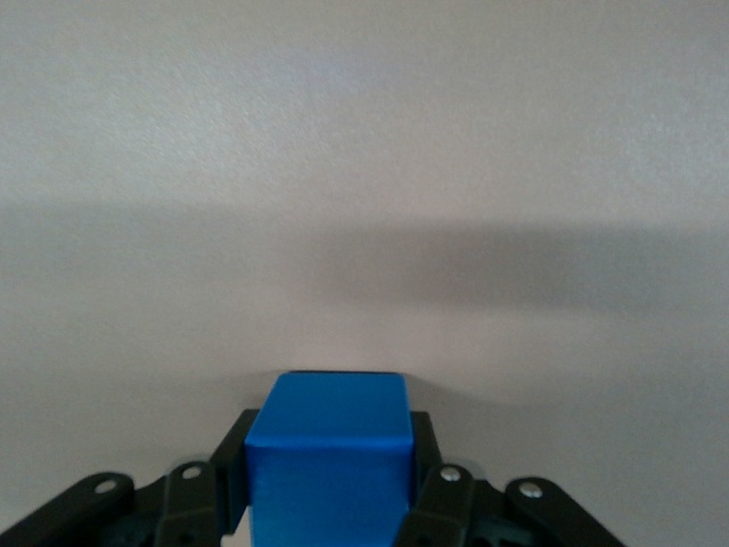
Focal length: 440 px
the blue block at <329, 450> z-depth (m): 0.132
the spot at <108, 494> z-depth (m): 0.104
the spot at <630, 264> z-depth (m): 0.161
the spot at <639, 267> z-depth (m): 0.161
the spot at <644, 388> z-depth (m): 0.170
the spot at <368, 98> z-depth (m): 0.156
